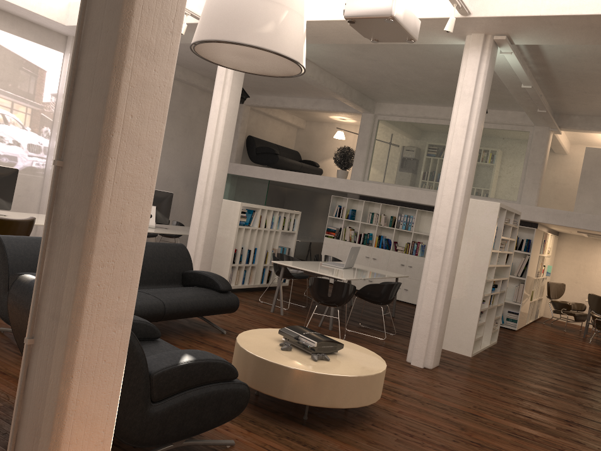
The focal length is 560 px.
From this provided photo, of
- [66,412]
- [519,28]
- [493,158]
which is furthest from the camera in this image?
[493,158]

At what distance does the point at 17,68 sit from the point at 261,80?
6199 mm

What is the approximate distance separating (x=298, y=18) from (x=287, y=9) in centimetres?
19

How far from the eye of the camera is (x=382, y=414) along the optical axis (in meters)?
6.05

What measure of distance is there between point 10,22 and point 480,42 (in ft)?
32.2

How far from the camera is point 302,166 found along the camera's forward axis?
19688mm

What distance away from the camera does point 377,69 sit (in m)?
12.4

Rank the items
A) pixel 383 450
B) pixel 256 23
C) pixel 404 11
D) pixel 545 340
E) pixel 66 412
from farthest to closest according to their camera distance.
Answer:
pixel 545 340, pixel 256 23, pixel 404 11, pixel 383 450, pixel 66 412

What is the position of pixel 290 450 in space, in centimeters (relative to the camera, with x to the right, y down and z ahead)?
(-8, 191, 478)

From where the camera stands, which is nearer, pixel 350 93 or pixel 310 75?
pixel 310 75

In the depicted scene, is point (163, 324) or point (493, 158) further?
point (493, 158)

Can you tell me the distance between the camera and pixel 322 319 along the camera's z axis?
32.5 feet

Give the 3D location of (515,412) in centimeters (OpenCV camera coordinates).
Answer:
(267, 232, 692)

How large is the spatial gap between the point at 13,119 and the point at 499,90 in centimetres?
1077

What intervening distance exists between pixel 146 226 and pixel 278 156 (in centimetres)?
1546

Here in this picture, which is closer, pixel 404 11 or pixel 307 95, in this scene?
pixel 404 11

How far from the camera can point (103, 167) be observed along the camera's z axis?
9.26 feet

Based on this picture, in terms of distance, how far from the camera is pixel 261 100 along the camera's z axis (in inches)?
714

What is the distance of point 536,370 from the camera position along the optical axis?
9491 mm

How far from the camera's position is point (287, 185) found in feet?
61.4

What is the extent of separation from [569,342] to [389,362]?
6902 mm

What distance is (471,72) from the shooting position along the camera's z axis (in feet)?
26.9

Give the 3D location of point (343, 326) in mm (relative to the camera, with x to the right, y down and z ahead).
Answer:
(796, 1864, 10294)
